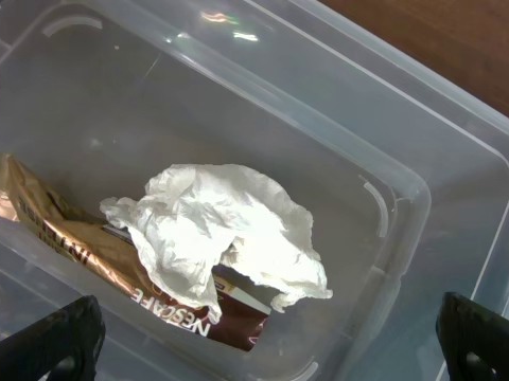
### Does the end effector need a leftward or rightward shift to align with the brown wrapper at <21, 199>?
For alignment with the brown wrapper at <21, 199>, the direction of travel is left.

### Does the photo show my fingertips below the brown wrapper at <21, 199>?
Yes.

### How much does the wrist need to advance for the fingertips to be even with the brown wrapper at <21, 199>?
Along the tool axis, the brown wrapper at <21, 199> sits beyond the tool tip by 9.4 centimetres.

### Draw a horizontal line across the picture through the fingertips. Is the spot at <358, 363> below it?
Yes.

